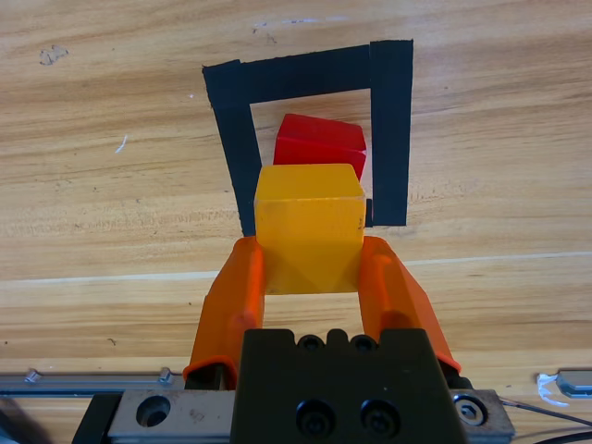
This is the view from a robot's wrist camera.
Q: distance the spot at (x=104, y=418) and the tape square located at (x=390, y=130)
(Unit: centimetres)
A: Approx. 17.3 centimetres.
Q: how far is it the spot at (x=102, y=84) to the red cube located at (x=321, y=146)
(Unit: centimetres)
A: Approx. 12.5 centimetres.
